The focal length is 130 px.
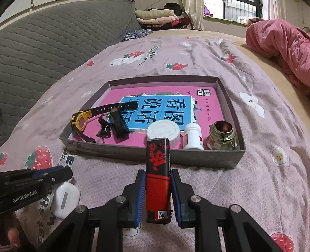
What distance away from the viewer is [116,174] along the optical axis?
0.576 feet

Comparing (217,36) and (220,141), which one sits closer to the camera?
(220,141)

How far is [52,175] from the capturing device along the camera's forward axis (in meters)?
0.121

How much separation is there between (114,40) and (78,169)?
4.000ft

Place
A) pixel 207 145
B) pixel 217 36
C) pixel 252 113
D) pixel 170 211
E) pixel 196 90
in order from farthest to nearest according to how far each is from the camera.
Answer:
pixel 217 36
pixel 196 90
pixel 252 113
pixel 207 145
pixel 170 211

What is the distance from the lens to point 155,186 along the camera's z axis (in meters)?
0.105

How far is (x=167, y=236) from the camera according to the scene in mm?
113

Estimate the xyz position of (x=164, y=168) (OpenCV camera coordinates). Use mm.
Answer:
(8, 36, 111)

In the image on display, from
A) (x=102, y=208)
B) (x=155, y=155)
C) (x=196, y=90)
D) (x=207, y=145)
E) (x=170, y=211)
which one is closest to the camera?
(x=102, y=208)

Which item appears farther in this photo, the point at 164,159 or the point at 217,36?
the point at 217,36

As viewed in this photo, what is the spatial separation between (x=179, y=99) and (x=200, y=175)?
0.176 metres

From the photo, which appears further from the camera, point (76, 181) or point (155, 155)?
point (76, 181)

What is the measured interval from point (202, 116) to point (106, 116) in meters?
0.196

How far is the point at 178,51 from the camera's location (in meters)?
0.518

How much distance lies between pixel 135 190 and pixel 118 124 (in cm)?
14.7

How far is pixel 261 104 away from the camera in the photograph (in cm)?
25.0

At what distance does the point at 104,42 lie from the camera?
2.990 feet

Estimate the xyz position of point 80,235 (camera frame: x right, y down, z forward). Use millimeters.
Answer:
(-37, 52, 41)

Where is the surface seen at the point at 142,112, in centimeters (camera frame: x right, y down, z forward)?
(-2.4, -2.8, 26.3)

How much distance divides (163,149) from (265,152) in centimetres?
18.3

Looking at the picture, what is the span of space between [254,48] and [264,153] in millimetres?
876

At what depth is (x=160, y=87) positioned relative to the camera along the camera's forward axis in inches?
13.12

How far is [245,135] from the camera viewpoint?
0.640 ft
